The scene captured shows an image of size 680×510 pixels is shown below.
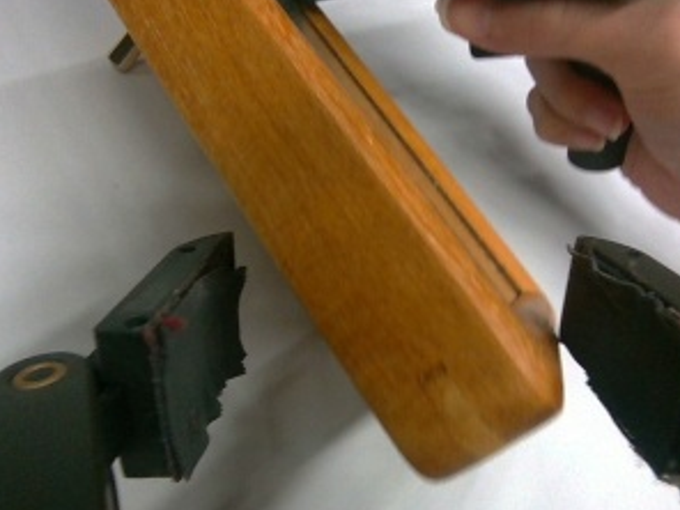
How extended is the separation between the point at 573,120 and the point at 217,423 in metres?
0.162

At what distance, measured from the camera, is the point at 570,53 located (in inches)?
5.83

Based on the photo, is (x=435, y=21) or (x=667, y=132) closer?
(x=667, y=132)

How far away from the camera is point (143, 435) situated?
0.223 feet

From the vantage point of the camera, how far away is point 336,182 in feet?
0.319

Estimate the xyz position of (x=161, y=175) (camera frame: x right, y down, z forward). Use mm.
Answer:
(-55, -25, 157)

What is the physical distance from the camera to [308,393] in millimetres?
138

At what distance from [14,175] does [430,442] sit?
129 millimetres

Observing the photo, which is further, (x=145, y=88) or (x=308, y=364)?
(x=145, y=88)

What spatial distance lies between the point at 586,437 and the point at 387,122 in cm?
12.5

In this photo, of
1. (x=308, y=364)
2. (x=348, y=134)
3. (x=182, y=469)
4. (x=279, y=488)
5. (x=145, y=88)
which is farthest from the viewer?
(x=145, y=88)

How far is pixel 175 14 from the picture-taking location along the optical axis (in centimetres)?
11.0

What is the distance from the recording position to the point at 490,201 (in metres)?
0.216

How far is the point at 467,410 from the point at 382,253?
0.107 ft

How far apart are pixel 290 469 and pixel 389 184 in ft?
0.254

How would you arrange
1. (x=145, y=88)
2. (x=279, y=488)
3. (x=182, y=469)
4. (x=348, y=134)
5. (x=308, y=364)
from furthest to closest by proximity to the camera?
(x=145, y=88) > (x=308, y=364) > (x=279, y=488) > (x=348, y=134) > (x=182, y=469)

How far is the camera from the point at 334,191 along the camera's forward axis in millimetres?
97

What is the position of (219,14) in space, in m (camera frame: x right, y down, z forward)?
(-0.025, -0.051, 0.106)

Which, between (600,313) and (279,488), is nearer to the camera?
(600,313)

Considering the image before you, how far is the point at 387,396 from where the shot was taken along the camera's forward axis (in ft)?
0.311

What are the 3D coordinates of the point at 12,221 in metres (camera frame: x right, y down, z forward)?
(-0.085, -0.009, 0.132)

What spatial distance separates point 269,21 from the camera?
10.3 centimetres

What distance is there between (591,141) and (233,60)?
0.147 meters
